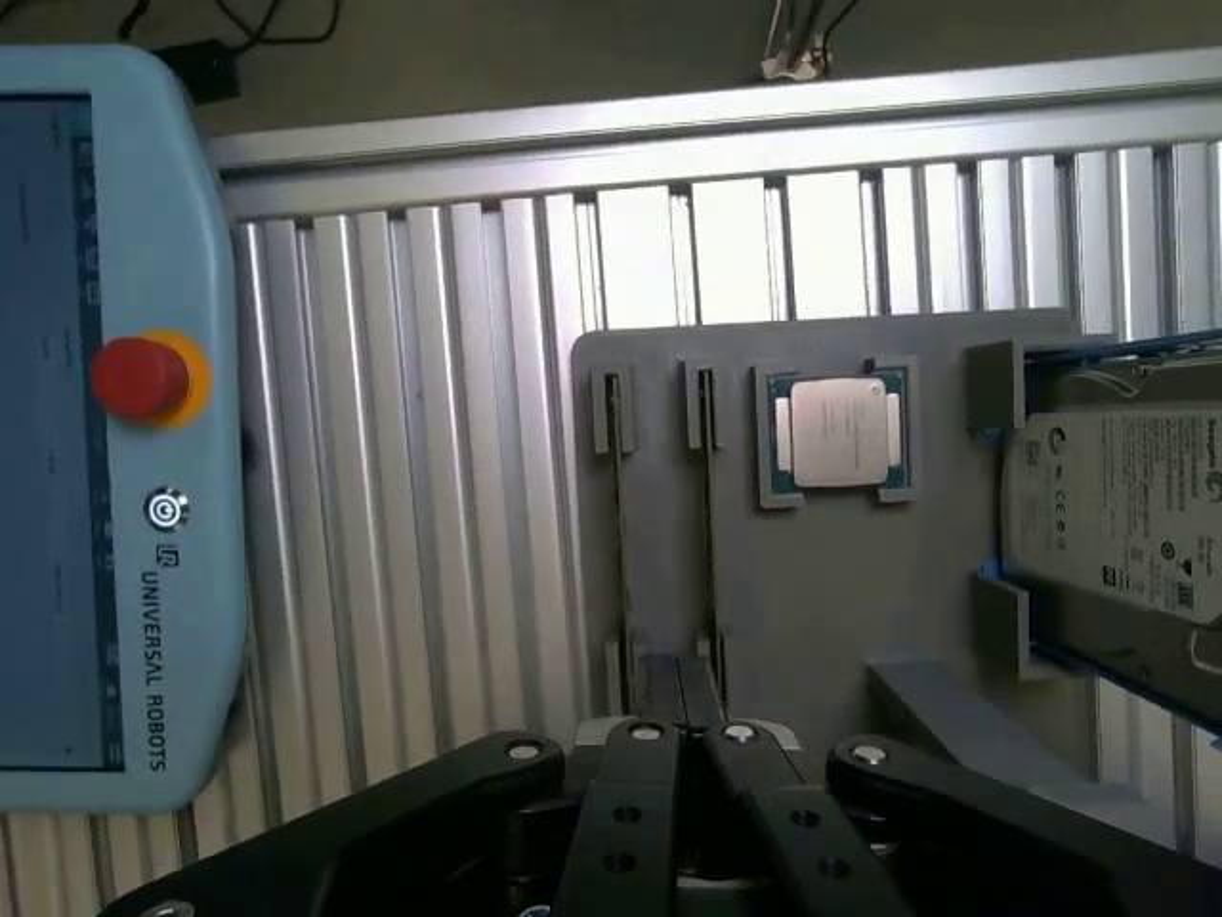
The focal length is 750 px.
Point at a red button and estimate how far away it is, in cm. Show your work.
Location: (138, 373)
Opposite edges: (139, 337), (139, 419)
Span in pixels = 419 - 337 = 82 px
Physical span ≈ 2.9 cm
Depth = focal length × physical span / span in pixels = 750 × 2.9 / 82 = 26.5 cm
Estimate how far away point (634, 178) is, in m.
0.313
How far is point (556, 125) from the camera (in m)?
0.310
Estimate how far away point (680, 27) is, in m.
1.107
